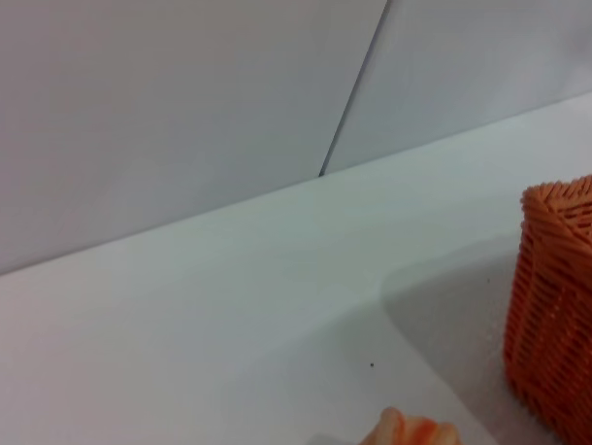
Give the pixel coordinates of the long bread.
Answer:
(411, 438)

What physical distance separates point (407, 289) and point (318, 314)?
0.064 m

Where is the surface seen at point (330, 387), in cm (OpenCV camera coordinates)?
(1.6, 7.5, 26.9)

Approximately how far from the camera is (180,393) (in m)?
0.244

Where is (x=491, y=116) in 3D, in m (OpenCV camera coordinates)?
(0.180, -0.098, 0.550)

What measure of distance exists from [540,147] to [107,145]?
430 mm

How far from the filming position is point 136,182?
11.14 inches

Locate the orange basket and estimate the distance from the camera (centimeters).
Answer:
(564,299), 24.6 centimeters

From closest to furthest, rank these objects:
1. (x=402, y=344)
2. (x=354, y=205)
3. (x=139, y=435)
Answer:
(x=139, y=435)
(x=402, y=344)
(x=354, y=205)

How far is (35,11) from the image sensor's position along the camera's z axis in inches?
7.76

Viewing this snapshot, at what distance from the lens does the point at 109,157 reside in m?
0.261

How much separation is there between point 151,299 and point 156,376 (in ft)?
0.140

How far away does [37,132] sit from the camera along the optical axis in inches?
8.99

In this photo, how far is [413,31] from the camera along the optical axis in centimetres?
36.7

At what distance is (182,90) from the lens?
265mm

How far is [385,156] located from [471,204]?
7.2cm

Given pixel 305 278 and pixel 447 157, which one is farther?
pixel 447 157

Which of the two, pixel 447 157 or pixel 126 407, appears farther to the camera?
pixel 447 157

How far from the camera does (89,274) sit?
279 mm
